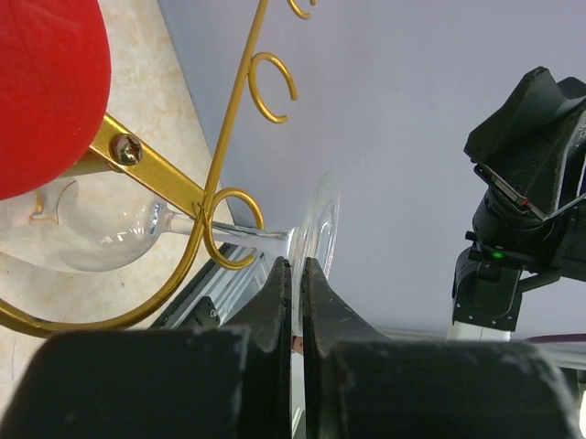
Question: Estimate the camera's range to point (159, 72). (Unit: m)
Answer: 0.560 m from the camera.

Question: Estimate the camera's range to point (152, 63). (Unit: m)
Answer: 0.546 m from the camera.

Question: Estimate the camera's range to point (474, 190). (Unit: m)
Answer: 0.591 m from the camera.

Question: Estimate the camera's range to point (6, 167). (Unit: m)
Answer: 0.072 m from the camera.

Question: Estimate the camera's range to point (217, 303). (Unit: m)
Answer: 0.682 m from the camera.

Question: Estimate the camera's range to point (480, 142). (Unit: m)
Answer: 0.251 m from the camera.

